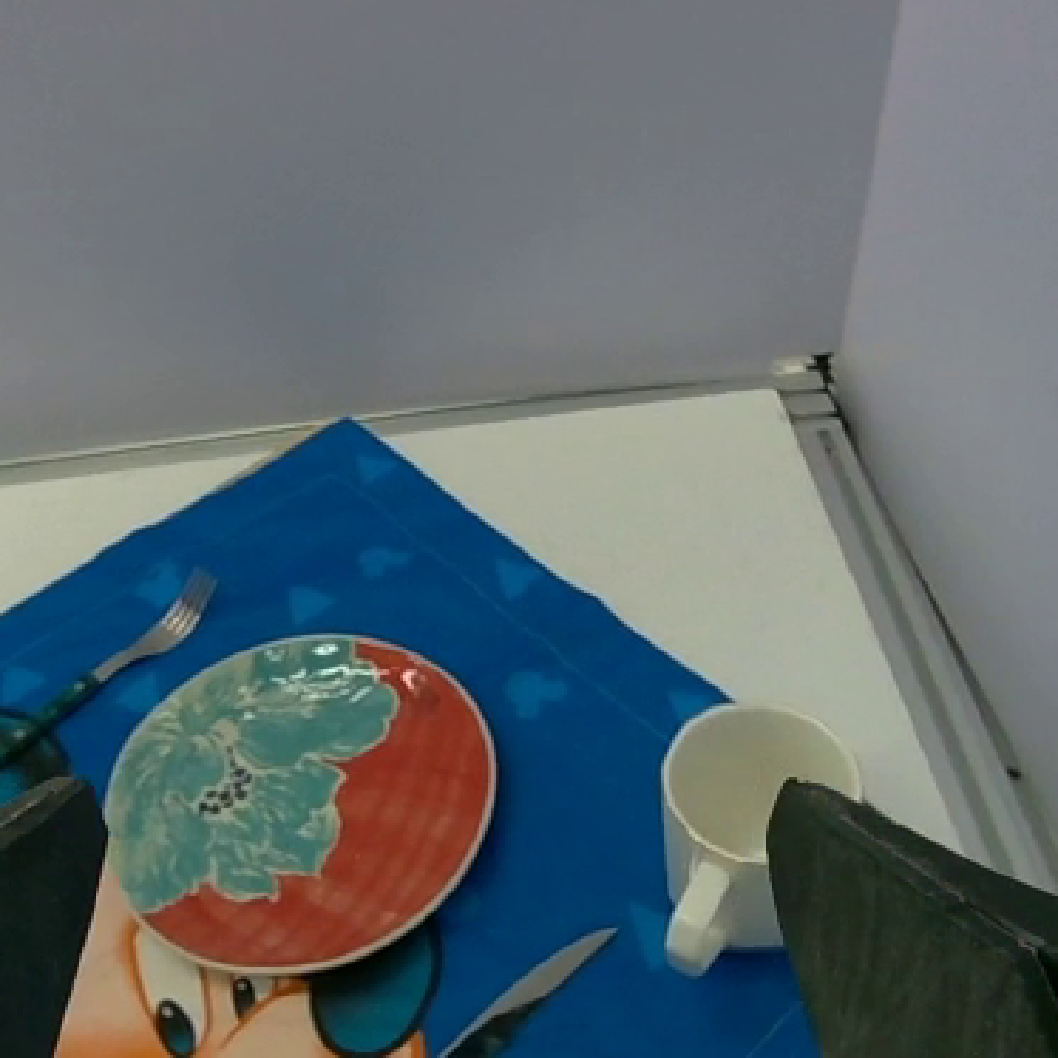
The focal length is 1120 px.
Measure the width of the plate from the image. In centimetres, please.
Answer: 21.2
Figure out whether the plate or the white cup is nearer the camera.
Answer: white cup
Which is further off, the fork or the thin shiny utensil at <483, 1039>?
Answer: fork
